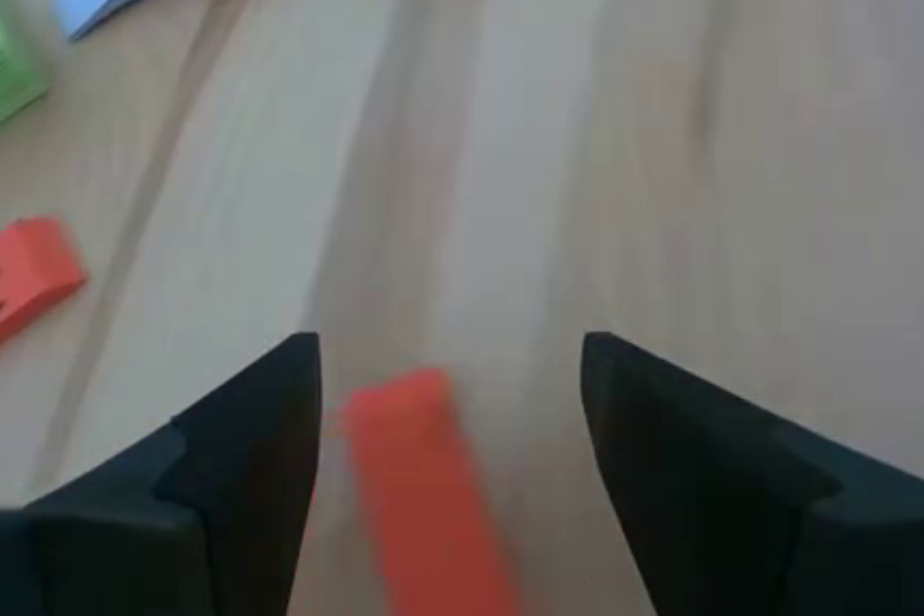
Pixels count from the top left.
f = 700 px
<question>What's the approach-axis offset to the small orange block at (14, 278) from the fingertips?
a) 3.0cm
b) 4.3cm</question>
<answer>b</answer>
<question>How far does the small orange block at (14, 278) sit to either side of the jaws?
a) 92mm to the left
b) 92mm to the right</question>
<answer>a</answer>
